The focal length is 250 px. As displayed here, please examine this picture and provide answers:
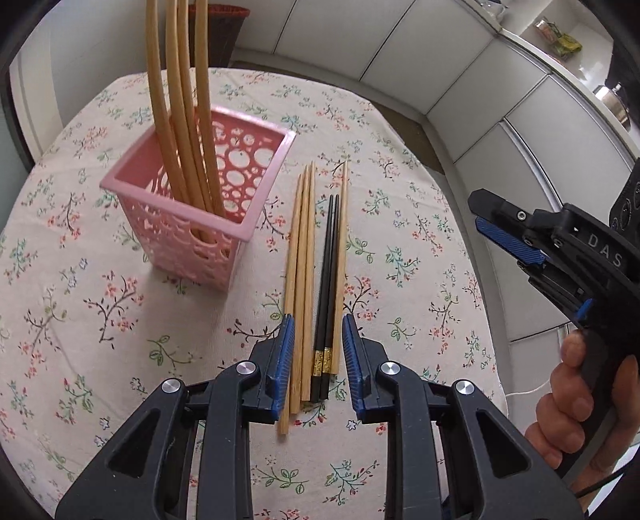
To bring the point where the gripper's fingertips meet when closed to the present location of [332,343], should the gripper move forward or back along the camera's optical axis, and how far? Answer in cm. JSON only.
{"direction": "forward", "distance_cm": 5.8}

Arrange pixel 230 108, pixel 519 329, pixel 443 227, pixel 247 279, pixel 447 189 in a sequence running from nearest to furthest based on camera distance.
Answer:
pixel 247 279, pixel 230 108, pixel 443 227, pixel 519 329, pixel 447 189

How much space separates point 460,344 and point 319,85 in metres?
0.44

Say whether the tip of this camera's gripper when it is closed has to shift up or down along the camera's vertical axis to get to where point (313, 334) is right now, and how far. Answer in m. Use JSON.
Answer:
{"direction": "down", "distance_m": 0.022}

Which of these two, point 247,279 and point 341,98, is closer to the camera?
point 247,279

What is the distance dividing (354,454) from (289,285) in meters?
0.15

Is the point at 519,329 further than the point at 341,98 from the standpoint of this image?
Yes

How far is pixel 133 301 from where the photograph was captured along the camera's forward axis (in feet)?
0.47

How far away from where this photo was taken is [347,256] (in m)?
0.23

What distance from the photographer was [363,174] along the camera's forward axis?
0.30 metres

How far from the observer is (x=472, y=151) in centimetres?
78.3

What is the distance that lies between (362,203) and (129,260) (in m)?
0.24

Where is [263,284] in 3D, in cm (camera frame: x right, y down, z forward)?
(-4.5, 1.7, 19.1)

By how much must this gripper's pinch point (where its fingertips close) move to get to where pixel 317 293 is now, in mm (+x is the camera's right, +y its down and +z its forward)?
(-2, -8, 75)

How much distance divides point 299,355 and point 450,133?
114.1cm

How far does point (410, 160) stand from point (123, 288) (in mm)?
410

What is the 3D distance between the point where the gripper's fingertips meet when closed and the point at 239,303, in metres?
0.08

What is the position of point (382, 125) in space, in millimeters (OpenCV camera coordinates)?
(104, -228, 360)

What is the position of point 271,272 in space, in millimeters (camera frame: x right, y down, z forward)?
(-39, 8, 199)

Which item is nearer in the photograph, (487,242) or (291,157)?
(291,157)

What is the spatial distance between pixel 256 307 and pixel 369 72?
113.7cm

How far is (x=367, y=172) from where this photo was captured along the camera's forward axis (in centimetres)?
30.3

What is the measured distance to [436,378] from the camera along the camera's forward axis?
8.51 inches

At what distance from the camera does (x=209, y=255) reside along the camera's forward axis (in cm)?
12.2

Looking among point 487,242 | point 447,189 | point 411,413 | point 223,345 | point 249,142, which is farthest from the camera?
point 447,189

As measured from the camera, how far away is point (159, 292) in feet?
0.51

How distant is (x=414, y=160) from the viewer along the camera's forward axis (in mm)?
361
